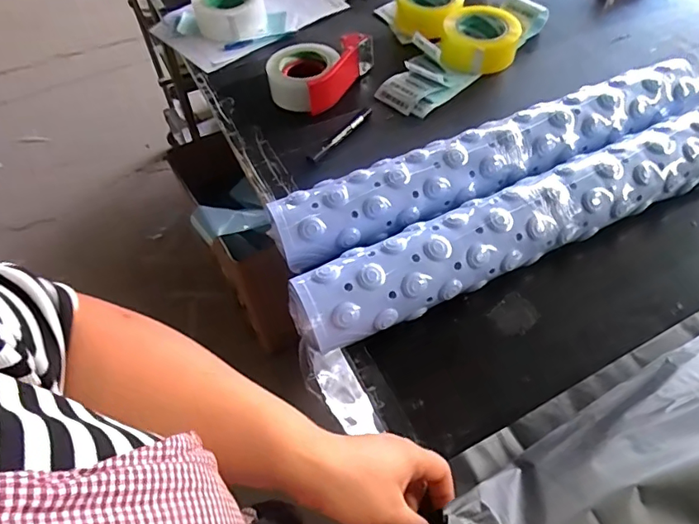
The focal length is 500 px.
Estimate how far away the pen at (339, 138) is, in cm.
72.6
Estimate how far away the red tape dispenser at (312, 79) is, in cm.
78.8
